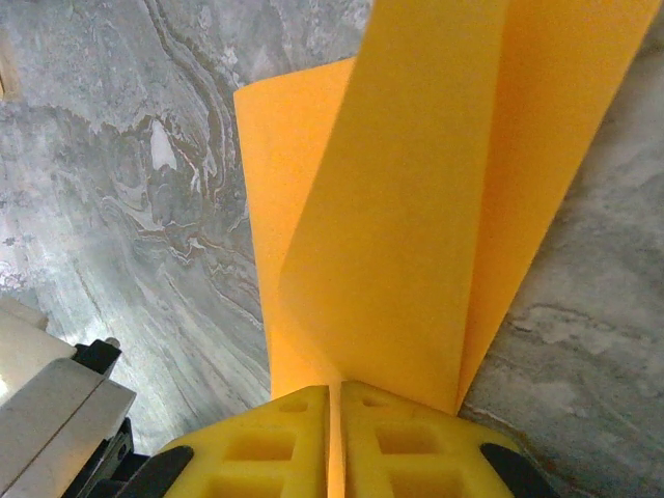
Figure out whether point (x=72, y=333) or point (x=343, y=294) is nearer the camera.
Point (x=343, y=294)

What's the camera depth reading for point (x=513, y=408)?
Roughly 6.6 centimeters

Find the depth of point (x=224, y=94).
Roughly 10.7 centimeters

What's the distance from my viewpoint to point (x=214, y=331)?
Roughly 14.6 centimeters

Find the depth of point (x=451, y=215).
Roughly 6.4 centimeters

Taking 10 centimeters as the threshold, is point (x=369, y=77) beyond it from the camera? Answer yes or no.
No

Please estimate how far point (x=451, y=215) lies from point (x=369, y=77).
Roughly 2.7 centimeters

